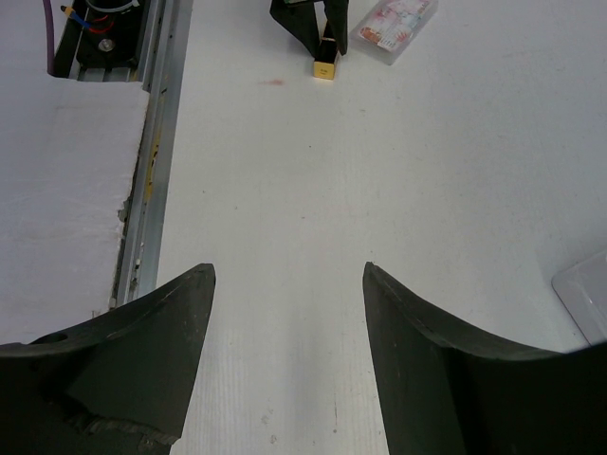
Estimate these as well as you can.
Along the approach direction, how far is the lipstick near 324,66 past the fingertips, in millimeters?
322

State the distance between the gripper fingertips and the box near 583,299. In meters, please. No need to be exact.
0.28

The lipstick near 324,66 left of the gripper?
no

